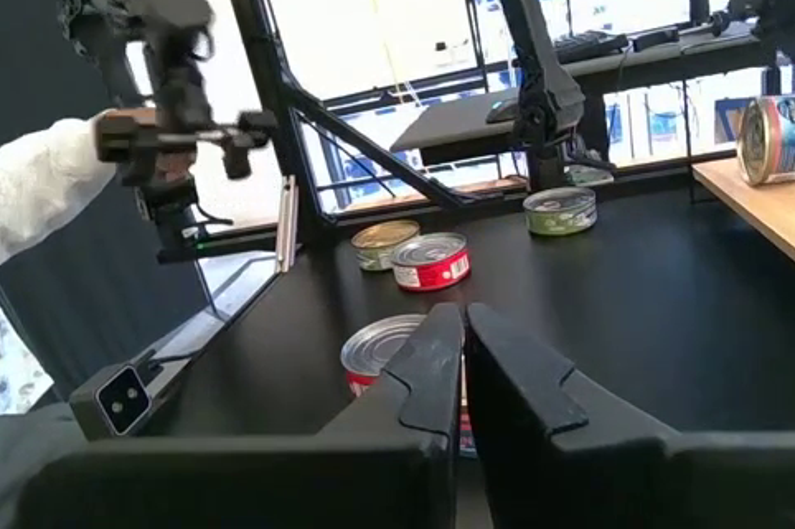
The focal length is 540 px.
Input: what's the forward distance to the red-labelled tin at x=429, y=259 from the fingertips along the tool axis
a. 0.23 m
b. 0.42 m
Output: b
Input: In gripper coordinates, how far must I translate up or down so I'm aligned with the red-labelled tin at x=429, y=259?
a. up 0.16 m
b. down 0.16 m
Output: b
